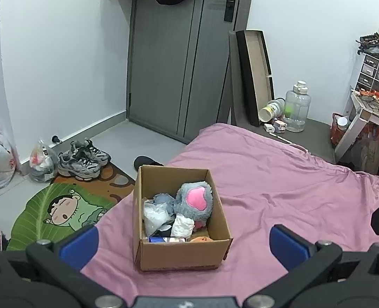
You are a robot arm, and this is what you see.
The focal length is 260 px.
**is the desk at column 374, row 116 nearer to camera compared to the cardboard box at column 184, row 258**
no

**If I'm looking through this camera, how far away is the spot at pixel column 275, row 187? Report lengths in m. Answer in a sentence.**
Along the camera's viewing axis, the spot at pixel column 275, row 187 is 0.700 metres out.

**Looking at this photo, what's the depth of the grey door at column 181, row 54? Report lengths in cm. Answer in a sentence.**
The grey door at column 181, row 54 lies at roughly 154.6 centimetres from the camera.

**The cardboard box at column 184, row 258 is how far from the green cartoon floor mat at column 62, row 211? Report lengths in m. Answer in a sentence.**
From the green cartoon floor mat at column 62, row 211 to the cardboard box at column 184, row 258 it is 0.905 metres.

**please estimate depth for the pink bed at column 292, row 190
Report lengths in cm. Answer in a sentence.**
The z-distance from the camera to the pink bed at column 292, row 190 is 69.8 centimetres.

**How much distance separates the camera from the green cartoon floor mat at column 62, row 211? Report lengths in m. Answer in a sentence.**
Relative to the camera, the green cartoon floor mat at column 62, row 211 sits at a depth of 1.107 metres.

